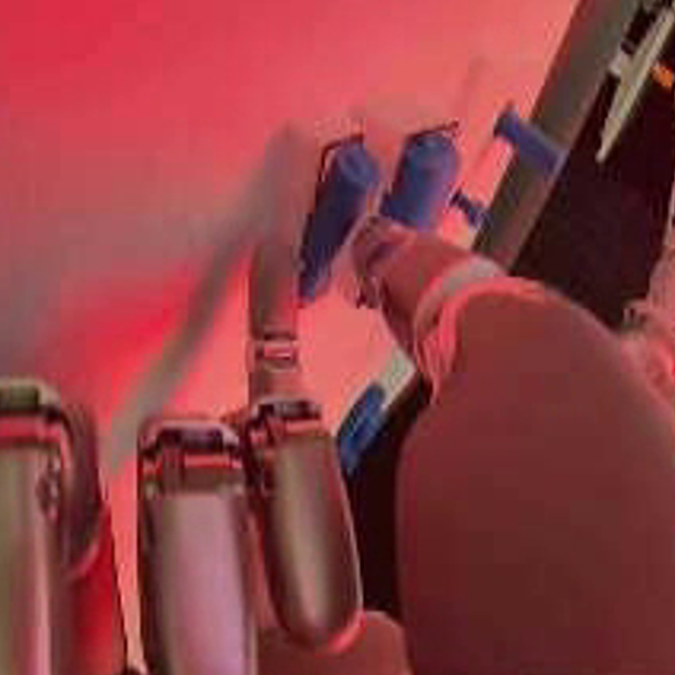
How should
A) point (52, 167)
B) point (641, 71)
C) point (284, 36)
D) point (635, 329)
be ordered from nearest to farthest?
point (52, 167) → point (284, 36) → point (635, 329) → point (641, 71)

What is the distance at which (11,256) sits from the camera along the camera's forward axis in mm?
70

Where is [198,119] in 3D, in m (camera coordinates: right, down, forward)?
(-0.032, -0.041, 0.093)

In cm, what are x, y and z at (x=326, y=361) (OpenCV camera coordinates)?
(-0.6, 1.1, 24.0)

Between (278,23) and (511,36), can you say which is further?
(511,36)

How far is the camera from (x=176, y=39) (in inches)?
3.04

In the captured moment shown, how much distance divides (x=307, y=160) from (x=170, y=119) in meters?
0.043

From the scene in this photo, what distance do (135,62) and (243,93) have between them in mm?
31

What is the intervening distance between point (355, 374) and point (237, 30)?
0.755 feet

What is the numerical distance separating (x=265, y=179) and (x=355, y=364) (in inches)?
6.99

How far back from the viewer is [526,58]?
0.234 m

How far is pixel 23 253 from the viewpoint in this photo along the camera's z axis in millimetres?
73

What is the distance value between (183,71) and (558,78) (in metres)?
0.368

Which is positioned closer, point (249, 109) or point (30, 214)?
point (30, 214)

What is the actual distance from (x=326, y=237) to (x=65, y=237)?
0.073m

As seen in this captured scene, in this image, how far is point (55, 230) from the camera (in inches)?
3.02

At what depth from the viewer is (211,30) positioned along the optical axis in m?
0.082

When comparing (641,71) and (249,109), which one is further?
(641,71)

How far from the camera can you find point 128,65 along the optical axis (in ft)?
0.237

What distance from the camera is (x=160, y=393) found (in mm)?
134

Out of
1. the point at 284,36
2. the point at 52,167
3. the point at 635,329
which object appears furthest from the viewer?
the point at 635,329

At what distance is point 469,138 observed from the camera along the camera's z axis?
0.224m

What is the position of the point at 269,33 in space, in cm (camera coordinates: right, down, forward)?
(-1.7, -5.9, 9.4)
